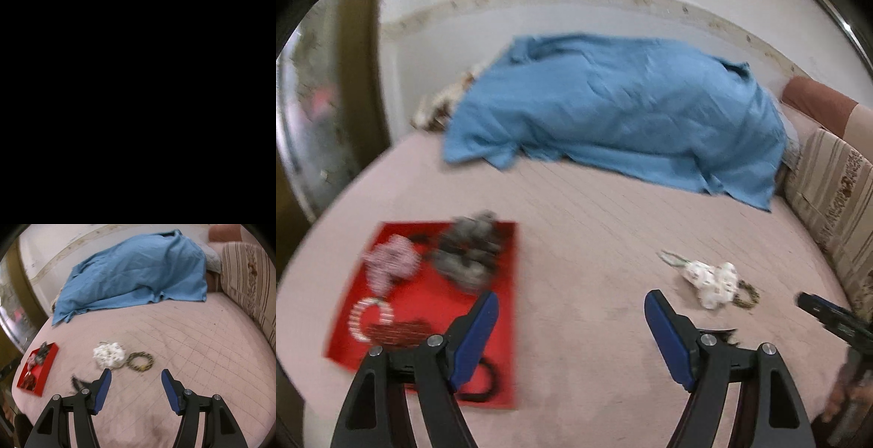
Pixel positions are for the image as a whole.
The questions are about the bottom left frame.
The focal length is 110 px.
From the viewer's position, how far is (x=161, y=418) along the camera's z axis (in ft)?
0.492

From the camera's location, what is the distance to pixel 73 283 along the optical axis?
58.8 cm

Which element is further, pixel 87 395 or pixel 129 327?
pixel 129 327

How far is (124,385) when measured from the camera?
8.54 inches

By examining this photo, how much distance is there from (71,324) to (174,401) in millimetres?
596

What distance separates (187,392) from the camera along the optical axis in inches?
2.92

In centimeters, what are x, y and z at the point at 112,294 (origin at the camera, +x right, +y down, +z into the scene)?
(-12.2, -25.1, 49.4)

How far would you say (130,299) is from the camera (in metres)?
0.483

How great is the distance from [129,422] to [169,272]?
0.562 metres

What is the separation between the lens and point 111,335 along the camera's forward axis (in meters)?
0.347

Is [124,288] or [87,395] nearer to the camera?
[87,395]

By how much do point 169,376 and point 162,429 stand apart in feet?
0.397

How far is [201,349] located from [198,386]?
9.8 centimetres

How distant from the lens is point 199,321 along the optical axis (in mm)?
295

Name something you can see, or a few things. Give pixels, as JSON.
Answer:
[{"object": "striped cushion", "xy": [250, 284]}, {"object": "dark gold bracelet", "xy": [140, 361]}]

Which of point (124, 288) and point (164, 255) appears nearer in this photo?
point (164, 255)

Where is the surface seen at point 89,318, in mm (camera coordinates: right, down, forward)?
(-235, -125, 485)

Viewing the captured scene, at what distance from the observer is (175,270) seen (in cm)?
38.9
